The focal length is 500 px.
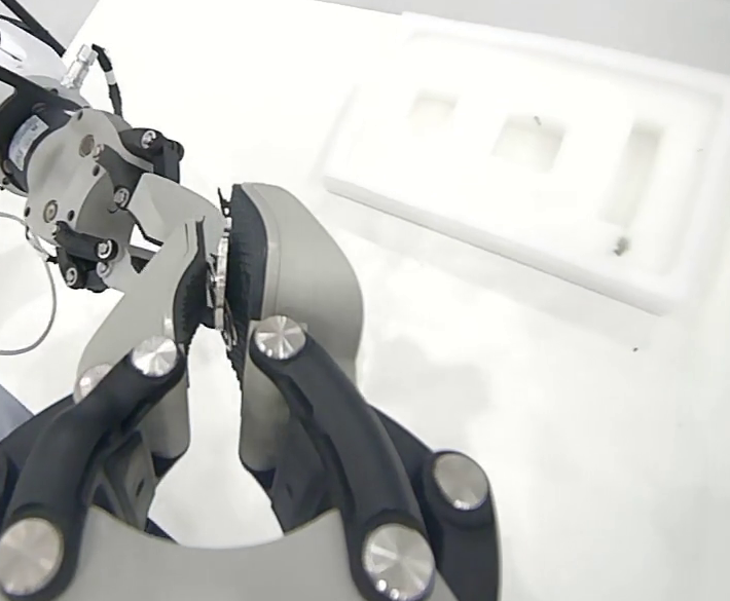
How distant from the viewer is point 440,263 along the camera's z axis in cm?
49.3

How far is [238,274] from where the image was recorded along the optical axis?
0.380 feet

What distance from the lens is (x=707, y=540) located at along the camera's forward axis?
16.94 inches

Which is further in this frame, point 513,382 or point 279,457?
point 513,382

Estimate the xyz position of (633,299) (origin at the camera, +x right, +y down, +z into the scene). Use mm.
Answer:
(208, -2, 446)

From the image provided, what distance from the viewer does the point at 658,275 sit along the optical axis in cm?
43.3

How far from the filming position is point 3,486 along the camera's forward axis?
0.204ft

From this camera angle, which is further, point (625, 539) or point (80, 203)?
point (625, 539)

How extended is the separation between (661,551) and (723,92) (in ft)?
1.20

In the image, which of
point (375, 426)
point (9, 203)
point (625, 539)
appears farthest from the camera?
point (9, 203)

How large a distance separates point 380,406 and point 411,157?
0.23m

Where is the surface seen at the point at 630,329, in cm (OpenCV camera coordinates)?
(21.3, 2.2, 46.5)

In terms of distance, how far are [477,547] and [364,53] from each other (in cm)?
56.8

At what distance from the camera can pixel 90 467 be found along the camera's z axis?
0.07 m

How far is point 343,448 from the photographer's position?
0.07 m

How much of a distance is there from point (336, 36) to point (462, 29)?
5.89 inches

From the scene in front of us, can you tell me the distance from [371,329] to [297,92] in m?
0.28

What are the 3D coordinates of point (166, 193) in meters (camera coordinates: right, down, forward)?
(-0.086, -0.045, 0.199)

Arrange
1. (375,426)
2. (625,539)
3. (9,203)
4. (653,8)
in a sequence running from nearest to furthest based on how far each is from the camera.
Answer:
(375,426), (625,539), (9,203), (653,8)

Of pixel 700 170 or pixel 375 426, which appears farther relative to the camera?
pixel 700 170

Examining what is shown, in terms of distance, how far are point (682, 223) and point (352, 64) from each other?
349 mm

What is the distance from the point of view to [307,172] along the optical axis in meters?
0.53

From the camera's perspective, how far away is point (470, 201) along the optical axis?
18.26 inches
